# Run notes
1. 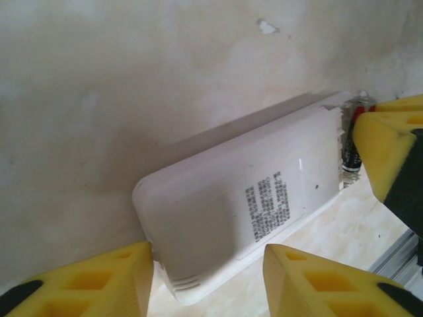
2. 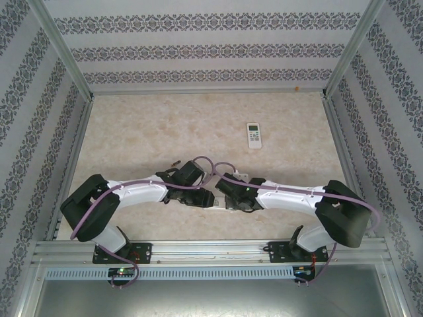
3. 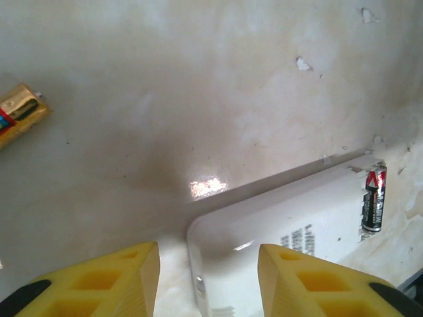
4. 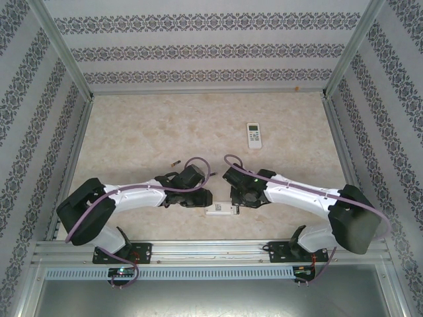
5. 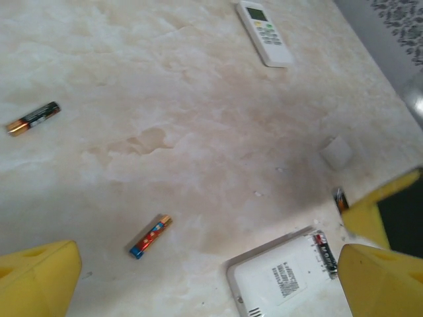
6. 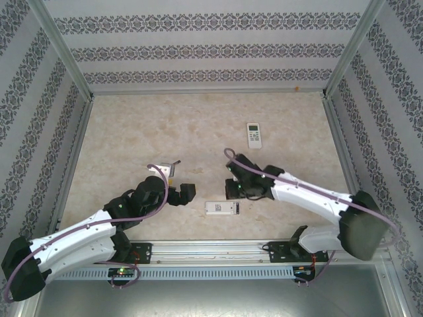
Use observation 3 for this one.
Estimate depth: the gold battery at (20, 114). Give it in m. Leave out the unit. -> 0.068
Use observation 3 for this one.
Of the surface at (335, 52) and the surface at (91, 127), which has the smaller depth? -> surface at (91, 127)
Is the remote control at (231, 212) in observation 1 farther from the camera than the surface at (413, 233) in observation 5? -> No
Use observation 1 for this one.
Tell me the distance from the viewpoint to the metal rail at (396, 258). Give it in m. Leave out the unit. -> 0.236
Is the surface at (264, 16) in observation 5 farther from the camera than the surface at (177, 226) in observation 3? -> Yes
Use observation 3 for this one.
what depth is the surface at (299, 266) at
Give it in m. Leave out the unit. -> 0.073
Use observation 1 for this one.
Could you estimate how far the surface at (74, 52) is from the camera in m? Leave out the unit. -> 0.077
